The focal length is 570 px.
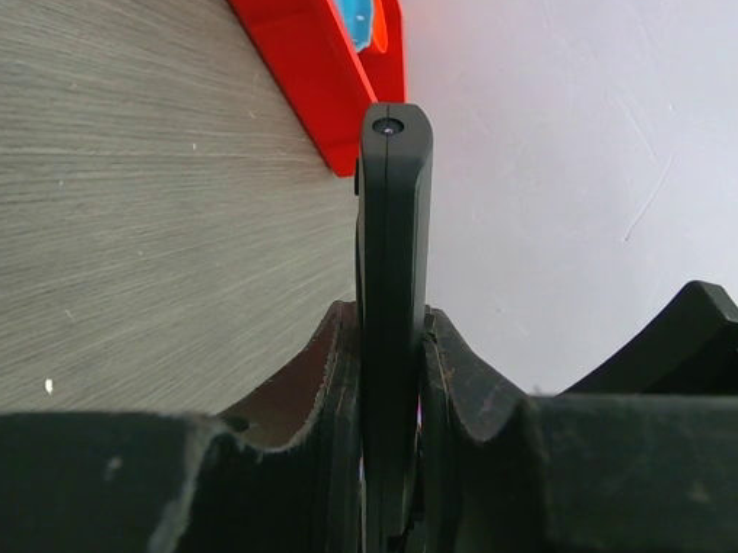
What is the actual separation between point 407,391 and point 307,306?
0.367m

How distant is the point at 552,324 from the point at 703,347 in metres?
0.596

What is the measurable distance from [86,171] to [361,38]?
0.359 metres

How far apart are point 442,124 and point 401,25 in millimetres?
132

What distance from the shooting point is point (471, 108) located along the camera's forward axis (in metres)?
0.711

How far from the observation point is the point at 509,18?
0.680m

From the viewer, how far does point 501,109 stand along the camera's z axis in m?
0.702

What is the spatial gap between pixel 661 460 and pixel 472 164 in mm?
718

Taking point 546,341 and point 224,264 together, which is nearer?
point 224,264

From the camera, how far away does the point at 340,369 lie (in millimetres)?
99

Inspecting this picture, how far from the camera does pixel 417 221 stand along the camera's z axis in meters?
0.095

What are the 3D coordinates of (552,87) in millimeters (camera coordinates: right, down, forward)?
(227, -234, 682)

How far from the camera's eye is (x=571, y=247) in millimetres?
711

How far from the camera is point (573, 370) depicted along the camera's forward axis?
0.740 m

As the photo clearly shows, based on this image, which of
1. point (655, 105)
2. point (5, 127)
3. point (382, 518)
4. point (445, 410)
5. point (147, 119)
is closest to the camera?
point (445, 410)

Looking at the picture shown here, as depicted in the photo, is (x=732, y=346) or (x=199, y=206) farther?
(x=199, y=206)

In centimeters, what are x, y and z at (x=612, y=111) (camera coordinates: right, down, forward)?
(29.7, -20.2, 66.9)

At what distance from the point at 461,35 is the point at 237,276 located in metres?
0.487

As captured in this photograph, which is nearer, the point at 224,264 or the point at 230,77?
the point at 224,264

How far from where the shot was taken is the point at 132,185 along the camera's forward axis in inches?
11.39

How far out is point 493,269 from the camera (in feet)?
2.433

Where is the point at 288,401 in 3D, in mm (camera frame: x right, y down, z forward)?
(-12, 18, 85)

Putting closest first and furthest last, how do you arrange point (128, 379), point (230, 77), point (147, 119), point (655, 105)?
point (128, 379) → point (147, 119) → point (230, 77) → point (655, 105)
